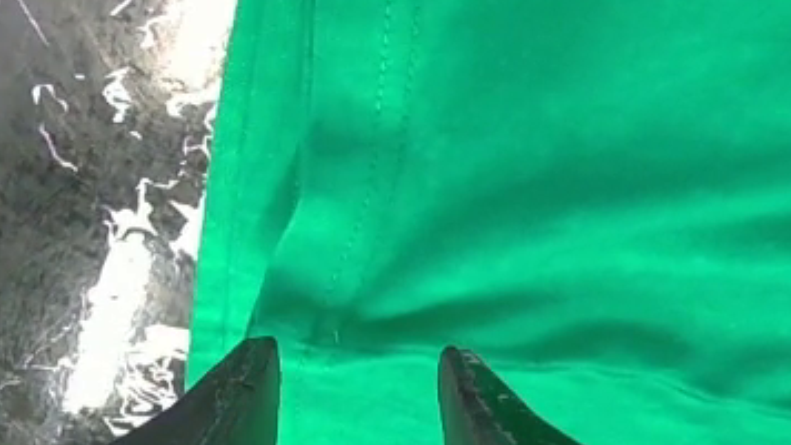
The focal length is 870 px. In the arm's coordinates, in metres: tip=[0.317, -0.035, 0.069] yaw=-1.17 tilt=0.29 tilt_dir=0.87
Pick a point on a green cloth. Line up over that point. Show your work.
Green cloth: pixel (656, 47)
Where the gripper would land: (395, 201)
Error right in the image ≈ 0.049 m
Error up in the image ≈ 0.039 m
Image right, in the arm's axes = (cos(yaw), sin(yaw)) = (cos(-1.17), sin(-1.17)) = (0.390, -0.921)
Image up, in the arm's axes = (-sin(yaw), cos(yaw)) = (0.921, 0.390)
Move = error right * image right + error up * image up = 0.049 * (0.390, -0.921) + 0.039 * (0.921, 0.390) = (0.055, -0.030) m
New position = tip + move = (0.317, -0.035) + (0.055, -0.030) = (0.372, -0.065) m
Length of the move = sqrt(0.055^2 + (-0.030)^2) = 0.063 m
Already lined up (within 0.02 m)? 0.063 >= 0.02, so no
